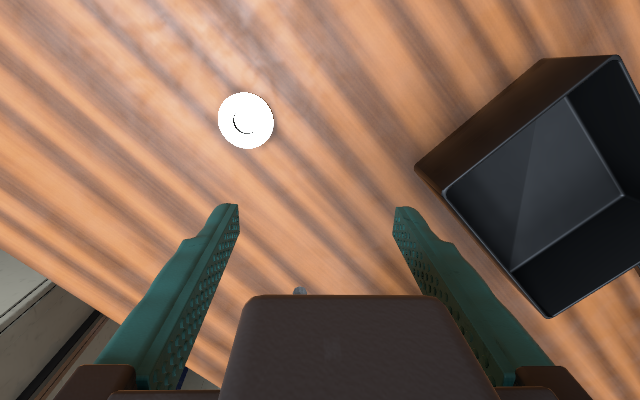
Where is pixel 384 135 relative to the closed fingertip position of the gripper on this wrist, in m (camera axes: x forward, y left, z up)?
(0.202, -0.076, 0.085)

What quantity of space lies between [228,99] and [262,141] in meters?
0.056

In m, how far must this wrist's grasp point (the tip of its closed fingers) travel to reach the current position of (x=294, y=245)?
0.259

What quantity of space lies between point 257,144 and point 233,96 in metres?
0.056

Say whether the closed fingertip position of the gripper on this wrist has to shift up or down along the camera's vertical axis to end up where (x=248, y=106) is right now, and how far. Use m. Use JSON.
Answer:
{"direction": "up", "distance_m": 0.111}

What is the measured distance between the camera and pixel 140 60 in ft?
1.086

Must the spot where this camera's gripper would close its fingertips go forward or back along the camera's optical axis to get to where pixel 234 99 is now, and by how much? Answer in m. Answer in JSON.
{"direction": "forward", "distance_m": 0.173}

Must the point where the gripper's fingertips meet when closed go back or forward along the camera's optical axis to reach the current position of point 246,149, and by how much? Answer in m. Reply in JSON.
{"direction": "forward", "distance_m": 0.202}

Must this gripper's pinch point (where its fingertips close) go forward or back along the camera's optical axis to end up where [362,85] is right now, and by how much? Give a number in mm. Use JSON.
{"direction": "forward", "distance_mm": 181}

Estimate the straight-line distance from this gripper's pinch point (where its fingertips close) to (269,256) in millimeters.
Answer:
273

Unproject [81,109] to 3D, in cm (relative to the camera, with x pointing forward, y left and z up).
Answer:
(34.7, 25.8, 9.8)

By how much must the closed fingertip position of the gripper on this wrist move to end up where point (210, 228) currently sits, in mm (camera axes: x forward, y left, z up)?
(-33, 45, -2)

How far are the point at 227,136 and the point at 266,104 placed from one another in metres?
0.057

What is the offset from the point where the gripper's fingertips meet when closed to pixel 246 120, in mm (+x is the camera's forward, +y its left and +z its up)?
(190, 81, 99)

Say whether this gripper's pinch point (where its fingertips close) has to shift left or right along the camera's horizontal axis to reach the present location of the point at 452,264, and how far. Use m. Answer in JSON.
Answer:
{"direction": "right", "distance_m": 0.049}

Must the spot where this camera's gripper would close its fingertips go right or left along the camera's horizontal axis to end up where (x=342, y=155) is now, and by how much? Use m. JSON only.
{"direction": "right", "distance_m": 0.028}

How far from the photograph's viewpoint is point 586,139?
376 millimetres

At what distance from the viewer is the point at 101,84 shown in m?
0.338

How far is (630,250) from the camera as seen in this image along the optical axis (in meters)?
0.355

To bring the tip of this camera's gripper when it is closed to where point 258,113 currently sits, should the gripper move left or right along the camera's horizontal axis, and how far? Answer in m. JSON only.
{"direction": "left", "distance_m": 0.065}
